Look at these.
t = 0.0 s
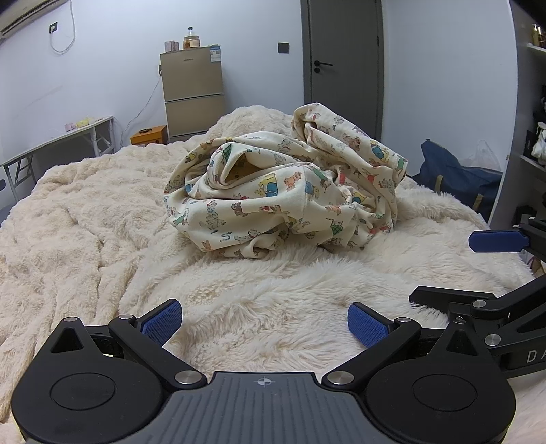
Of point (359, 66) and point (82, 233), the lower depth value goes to point (82, 233).
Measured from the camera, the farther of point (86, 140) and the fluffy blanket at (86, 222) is point (86, 140).
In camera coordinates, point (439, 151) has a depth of 111 cm.
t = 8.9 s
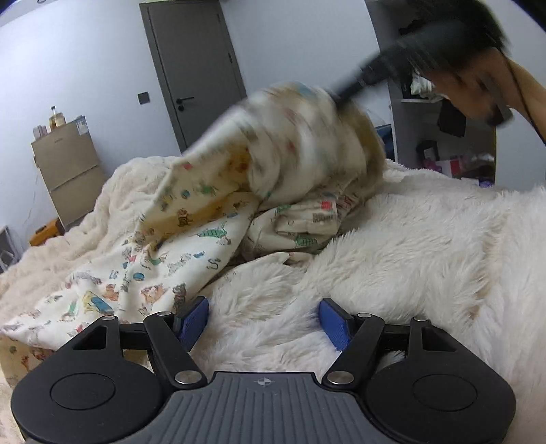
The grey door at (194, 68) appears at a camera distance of 178 cm.
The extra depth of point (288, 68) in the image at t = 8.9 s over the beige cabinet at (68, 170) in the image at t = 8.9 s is 48 cm.
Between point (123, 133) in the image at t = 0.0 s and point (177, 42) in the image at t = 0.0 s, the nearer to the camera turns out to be point (177, 42) in the image at t = 0.0 s.
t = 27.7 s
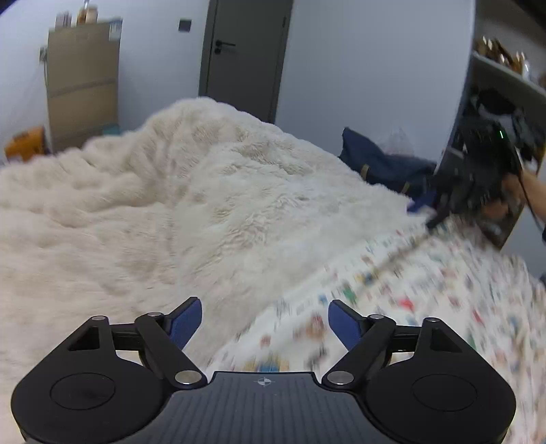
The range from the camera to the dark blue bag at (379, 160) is 127 cm.
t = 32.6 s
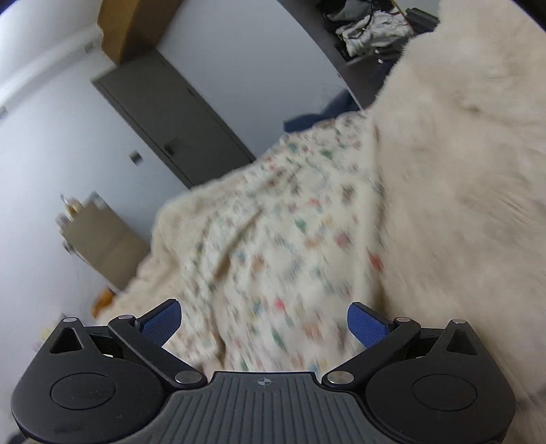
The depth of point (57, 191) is 154 cm.
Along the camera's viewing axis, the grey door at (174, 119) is 213 cm out.
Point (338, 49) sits 108 cm from the camera.
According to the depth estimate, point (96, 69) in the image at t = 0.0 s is 136 cm from the camera.
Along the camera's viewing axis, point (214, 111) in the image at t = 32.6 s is 237 cm out.
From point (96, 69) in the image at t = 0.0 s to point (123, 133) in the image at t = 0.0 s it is 65 cm.
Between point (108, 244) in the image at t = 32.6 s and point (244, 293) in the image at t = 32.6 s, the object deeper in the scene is point (108, 244) in the image at t = 32.6 s.
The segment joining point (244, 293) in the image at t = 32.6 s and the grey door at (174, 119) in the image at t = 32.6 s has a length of 237 cm.
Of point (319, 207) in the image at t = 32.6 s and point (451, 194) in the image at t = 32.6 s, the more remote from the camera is point (319, 207) in the image at t = 32.6 s.
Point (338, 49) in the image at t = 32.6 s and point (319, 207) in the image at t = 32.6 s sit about 139 cm from each other.
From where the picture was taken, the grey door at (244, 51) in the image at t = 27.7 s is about 158 cm away.
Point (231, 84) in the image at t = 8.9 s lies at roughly 202 cm from the camera.
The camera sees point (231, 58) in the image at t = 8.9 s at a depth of 192 cm.
